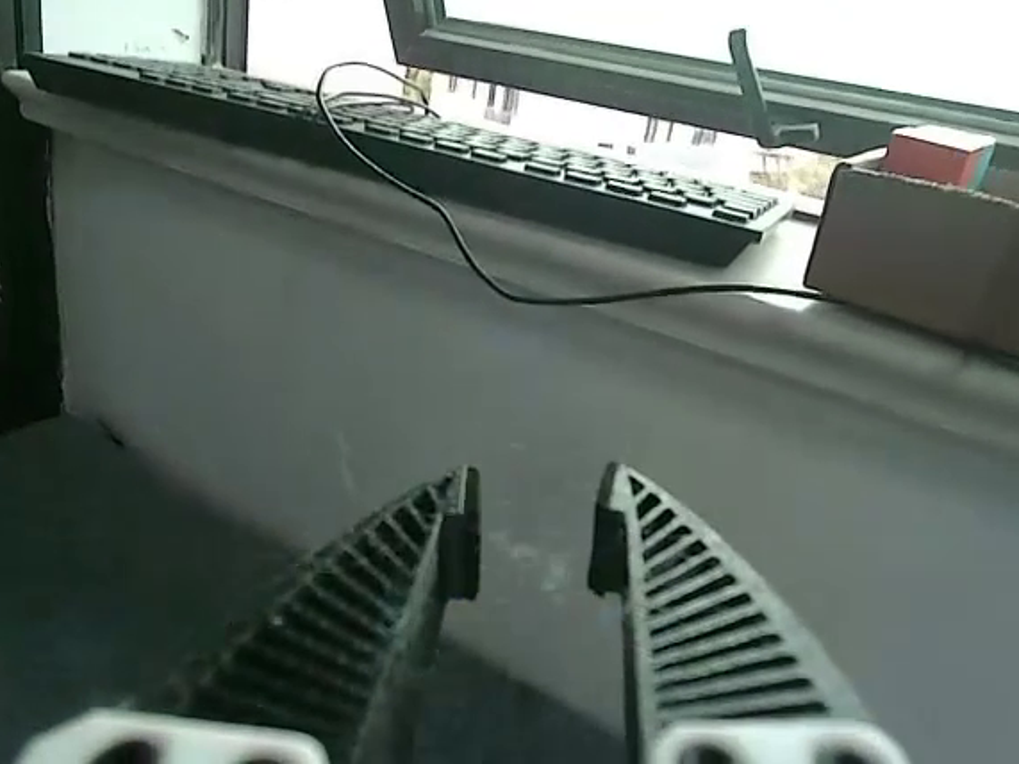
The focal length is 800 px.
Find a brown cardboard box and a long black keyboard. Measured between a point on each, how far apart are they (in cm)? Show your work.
Brown cardboard box: pixel (957, 249), depth ≈ 27.3 cm
Long black keyboard: pixel (405, 141), depth ≈ 37.3 cm
Offset in the image plane ≈ 21.1 cm
Depth offset = 37.3 − 27.3 = 10.0 cm
Distance = √(offset in the image plane² + depth offset²) = √(21.1² + 10.0²) = 23.3 cm
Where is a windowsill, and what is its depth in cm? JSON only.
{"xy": [868, 363], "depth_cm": 29.3}
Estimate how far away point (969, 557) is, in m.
0.321
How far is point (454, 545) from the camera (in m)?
0.116
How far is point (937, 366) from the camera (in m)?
0.281
